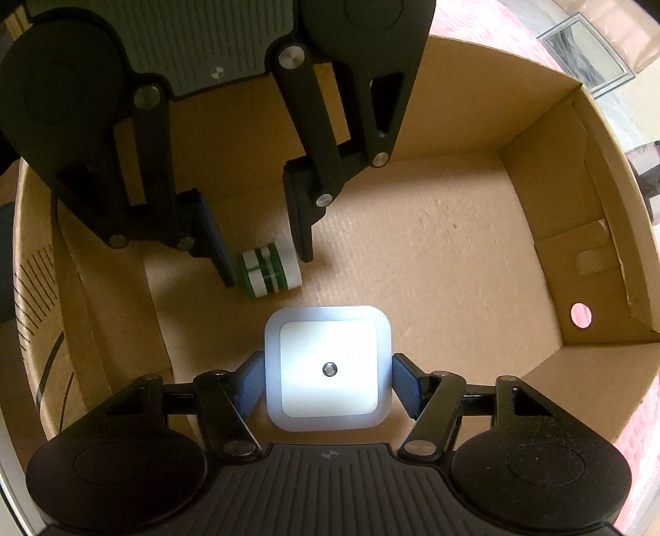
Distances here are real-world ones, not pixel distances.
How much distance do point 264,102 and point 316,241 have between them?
10.6cm

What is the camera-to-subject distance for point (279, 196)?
20.9 centimetres

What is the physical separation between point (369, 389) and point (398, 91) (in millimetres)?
126

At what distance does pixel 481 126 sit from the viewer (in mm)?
200

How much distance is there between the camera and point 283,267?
6.73 inches

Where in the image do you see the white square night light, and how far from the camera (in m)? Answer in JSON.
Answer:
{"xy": [328, 369], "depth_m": 0.141}

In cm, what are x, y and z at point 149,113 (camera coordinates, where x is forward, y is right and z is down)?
(6.5, -4.9, -4.7)

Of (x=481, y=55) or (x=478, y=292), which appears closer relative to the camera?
(x=481, y=55)

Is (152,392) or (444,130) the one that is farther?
(444,130)

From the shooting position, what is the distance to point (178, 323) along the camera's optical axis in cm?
18.5

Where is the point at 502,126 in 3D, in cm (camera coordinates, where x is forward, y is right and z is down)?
(20.5, 14.5, -13.3)

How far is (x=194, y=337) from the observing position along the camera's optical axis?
0.186 metres

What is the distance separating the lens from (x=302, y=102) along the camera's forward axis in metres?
0.082

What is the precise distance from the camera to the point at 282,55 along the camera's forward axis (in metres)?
0.066

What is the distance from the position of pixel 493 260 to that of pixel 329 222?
144 mm

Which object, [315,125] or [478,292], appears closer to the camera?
[315,125]

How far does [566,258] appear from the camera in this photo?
212mm

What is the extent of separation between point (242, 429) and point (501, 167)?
308mm
